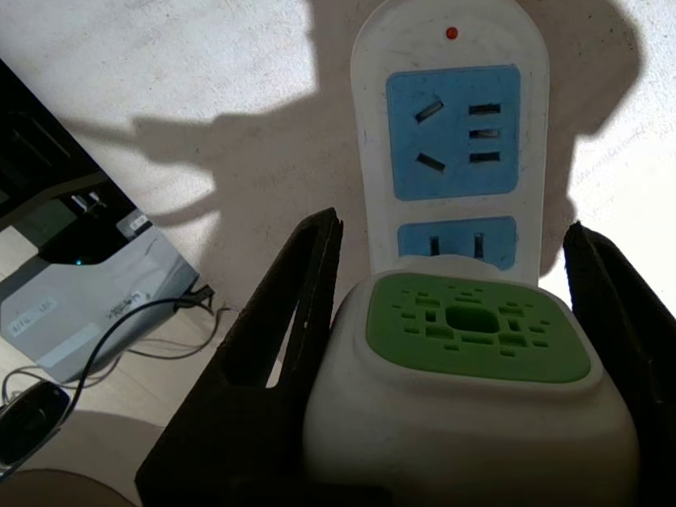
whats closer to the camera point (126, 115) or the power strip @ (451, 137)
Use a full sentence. Of point (126, 115) and the power strip @ (451, 137), nearest the camera position is the power strip @ (451, 137).
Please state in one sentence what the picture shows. The picture shows a white object with a green patterned top between two black gripper fingers, in front of a white power strip with blue socket panels.
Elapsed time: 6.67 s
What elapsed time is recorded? The recorded elapsed time is 6.67 s.
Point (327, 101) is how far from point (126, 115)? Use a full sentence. As the crow flies, point (126, 115) to point (327, 101) is 6.8 cm.
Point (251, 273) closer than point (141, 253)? Yes
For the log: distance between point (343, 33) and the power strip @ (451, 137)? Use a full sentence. The distance of point (343, 33) from the power strip @ (451, 137) is about 4.8 cm.
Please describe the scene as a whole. A black gripper is positioned around a white, rounded object with a green top, beside a white power strip with blue socket panels on a pale surface. Dark shadows fall across that surface. To the left are a grey and black device, some black cables and a dark rounded object.
